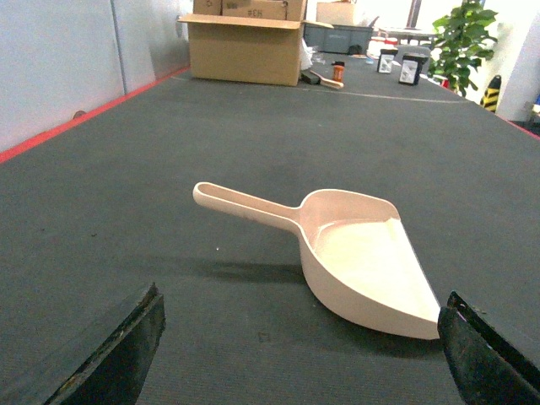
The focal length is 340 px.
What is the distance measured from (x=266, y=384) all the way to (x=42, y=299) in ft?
0.833

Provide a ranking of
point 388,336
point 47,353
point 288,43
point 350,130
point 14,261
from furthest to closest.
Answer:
point 288,43 > point 350,130 > point 14,261 > point 388,336 > point 47,353

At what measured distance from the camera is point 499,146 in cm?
87.4

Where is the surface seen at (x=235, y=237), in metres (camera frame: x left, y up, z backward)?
(0.059, -0.039, -0.468)

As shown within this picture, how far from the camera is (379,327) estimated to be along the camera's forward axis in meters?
0.324

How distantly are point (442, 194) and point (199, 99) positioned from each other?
98.3 cm

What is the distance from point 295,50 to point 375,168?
903mm

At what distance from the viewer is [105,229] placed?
471 mm

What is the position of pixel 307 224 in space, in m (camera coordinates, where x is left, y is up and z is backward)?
(-0.038, -0.020, -0.448)

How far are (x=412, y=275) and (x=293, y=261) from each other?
0.144 metres

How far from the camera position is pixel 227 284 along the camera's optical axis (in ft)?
1.277

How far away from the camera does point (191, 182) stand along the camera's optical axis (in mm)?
625

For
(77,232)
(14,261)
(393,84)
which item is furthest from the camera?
(393,84)

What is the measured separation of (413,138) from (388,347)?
2.358ft

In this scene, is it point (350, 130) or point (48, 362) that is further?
point (350, 130)

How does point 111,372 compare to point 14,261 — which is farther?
point 14,261

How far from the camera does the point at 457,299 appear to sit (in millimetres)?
95

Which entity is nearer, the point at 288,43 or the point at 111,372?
the point at 111,372

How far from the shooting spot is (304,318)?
349 millimetres

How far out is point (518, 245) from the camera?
0.475 metres

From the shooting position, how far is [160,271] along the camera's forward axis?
15.78 inches

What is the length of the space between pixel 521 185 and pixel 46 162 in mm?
961

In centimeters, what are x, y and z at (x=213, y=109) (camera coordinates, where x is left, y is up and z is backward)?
(22.6, 34.7, -116.7)
